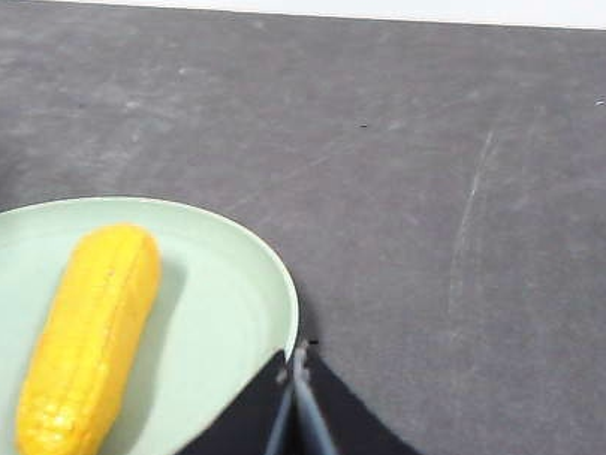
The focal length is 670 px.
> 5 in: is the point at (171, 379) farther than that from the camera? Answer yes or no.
yes
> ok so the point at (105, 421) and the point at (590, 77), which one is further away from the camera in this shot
the point at (590, 77)
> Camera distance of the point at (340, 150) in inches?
19.2 in
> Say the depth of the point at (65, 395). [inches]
9.4 in
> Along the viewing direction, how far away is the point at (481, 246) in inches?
15.2 in
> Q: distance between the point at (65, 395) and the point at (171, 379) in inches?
2.2 in
